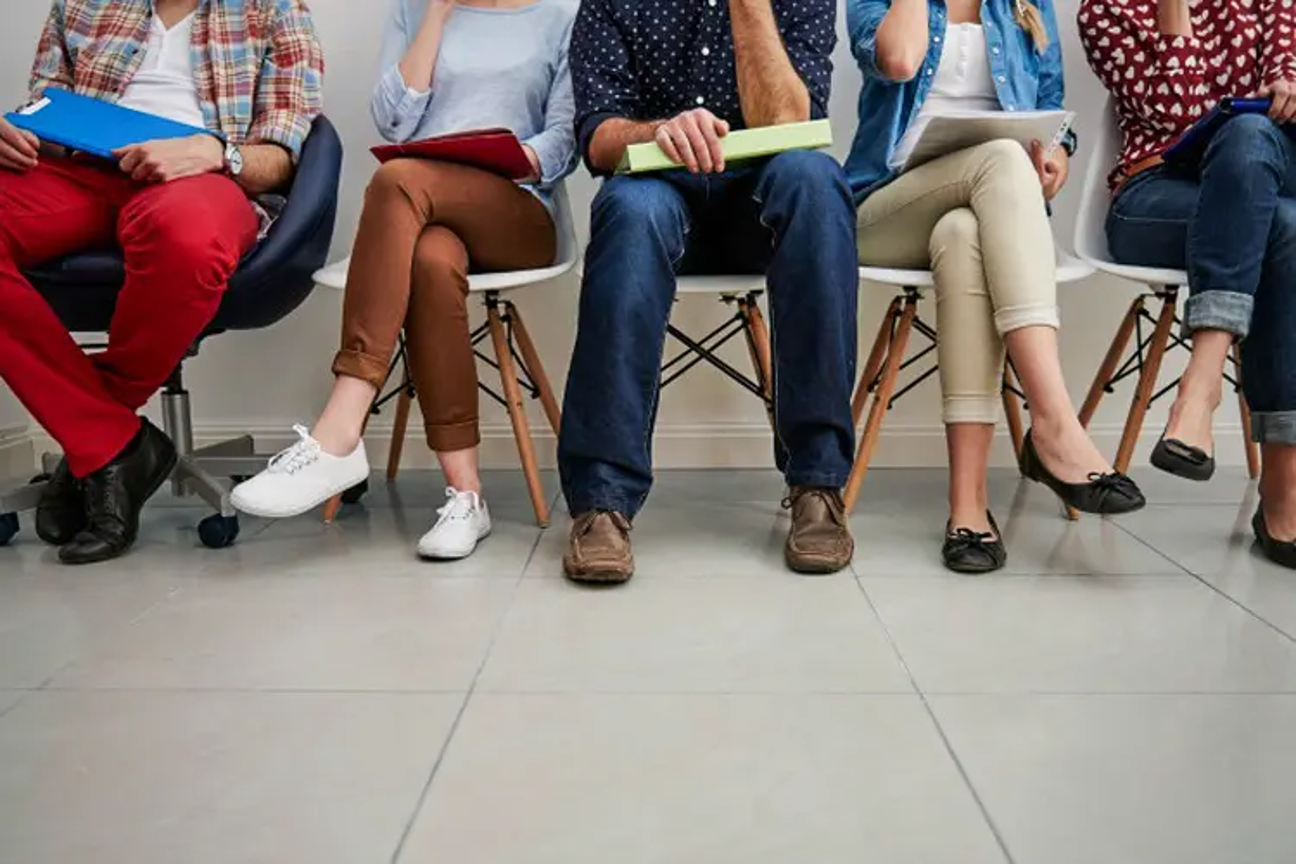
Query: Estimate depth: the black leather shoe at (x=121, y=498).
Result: 271.5 centimetres.
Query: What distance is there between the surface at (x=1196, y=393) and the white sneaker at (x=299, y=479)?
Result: 132.1 centimetres.
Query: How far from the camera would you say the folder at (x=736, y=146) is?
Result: 257.4 centimetres.
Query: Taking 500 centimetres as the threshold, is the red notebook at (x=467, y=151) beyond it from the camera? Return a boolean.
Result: False
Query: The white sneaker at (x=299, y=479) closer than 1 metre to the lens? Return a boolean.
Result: False
